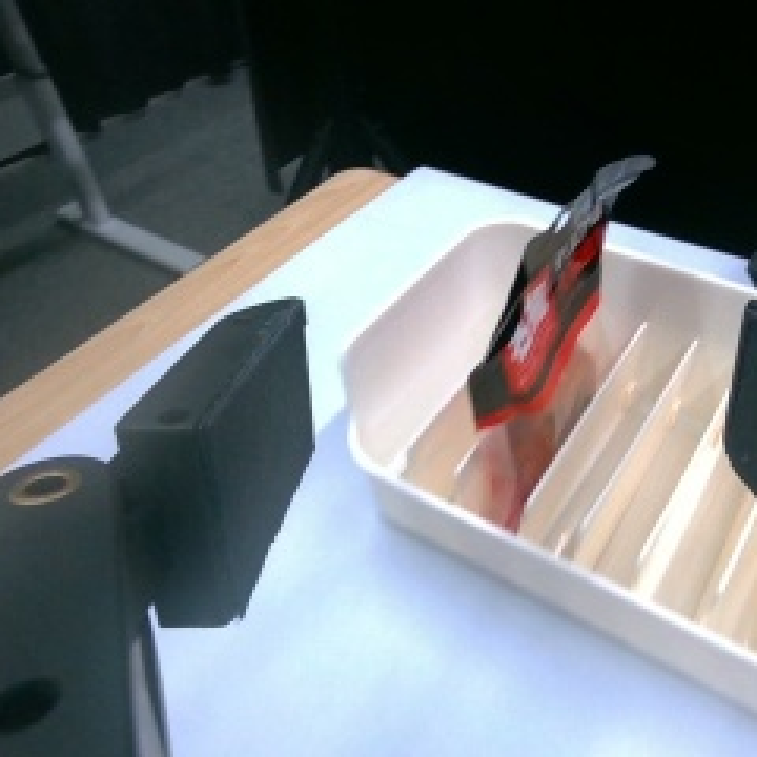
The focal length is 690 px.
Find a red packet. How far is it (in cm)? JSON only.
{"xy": [537, 323], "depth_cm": 23.2}
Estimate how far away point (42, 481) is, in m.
0.07
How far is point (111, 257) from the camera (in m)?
1.62
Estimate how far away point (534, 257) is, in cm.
21.5
